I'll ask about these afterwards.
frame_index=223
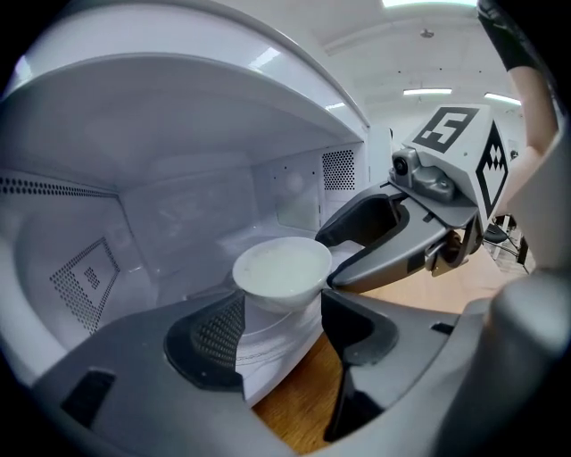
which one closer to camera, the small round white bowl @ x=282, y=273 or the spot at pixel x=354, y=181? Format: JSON {"answer": "small round white bowl @ x=282, y=273"}
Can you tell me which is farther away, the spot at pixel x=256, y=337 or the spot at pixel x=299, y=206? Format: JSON {"answer": "spot at pixel x=299, y=206"}
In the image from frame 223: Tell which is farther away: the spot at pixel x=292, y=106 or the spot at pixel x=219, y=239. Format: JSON {"answer": "spot at pixel x=219, y=239"}
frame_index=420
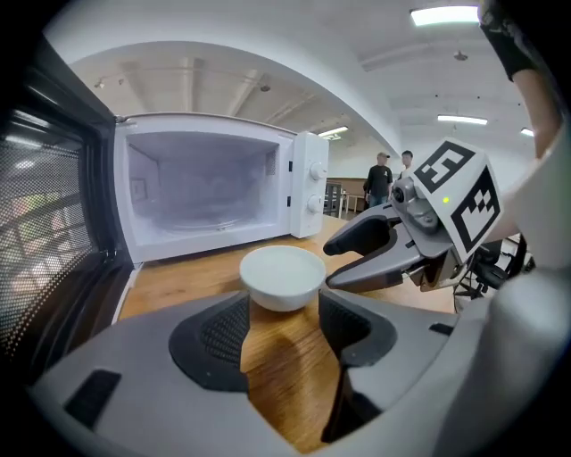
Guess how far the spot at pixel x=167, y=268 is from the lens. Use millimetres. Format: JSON {"answer_mm": 178}
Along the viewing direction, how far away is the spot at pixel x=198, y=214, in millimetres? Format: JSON {"answer_mm": 338}
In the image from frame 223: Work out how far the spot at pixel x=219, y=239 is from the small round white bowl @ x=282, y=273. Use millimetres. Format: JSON {"answer_mm": 247}
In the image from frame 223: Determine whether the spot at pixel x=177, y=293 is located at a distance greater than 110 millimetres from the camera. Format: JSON {"answer": true}
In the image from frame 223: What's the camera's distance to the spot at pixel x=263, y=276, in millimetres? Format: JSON {"answer_mm": 100}
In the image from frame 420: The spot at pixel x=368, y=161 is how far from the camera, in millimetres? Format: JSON {"answer_mm": 3956}
